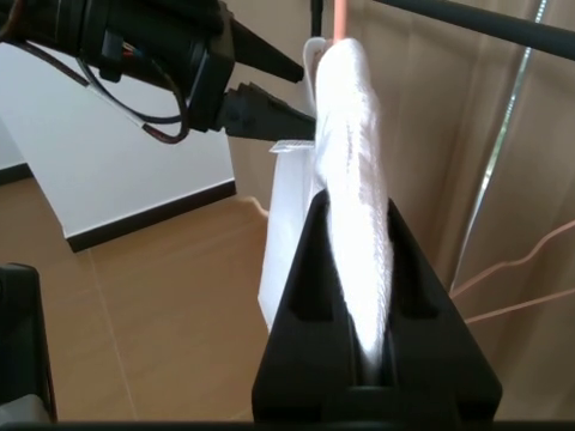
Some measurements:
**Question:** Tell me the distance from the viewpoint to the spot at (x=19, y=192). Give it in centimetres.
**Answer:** Its depth is about 233.6 cm.

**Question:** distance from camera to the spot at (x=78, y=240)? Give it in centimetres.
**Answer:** The camera is 196.2 cm from the spot at (x=78, y=240).

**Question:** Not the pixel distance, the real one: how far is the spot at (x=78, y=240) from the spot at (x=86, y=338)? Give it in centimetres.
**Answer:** Roughly 57.7 cm.

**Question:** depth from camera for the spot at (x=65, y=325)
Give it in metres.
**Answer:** Around 1.635 m.

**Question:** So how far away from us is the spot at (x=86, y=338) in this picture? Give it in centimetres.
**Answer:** Maybe 157.5 cm.

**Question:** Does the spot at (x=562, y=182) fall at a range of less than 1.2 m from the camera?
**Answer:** Yes.

